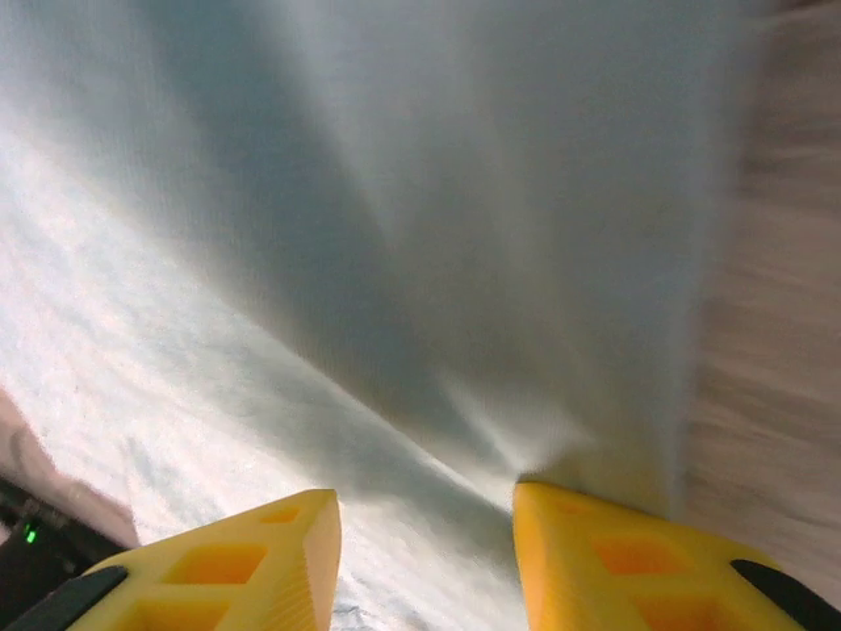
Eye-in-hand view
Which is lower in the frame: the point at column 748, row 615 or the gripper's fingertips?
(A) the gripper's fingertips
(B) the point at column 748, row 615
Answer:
B
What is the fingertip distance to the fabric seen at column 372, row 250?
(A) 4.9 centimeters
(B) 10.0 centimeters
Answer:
A
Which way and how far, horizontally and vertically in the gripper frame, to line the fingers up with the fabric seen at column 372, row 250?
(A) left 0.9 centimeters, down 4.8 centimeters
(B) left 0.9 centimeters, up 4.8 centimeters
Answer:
B
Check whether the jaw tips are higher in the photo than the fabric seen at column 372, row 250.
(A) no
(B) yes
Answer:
A
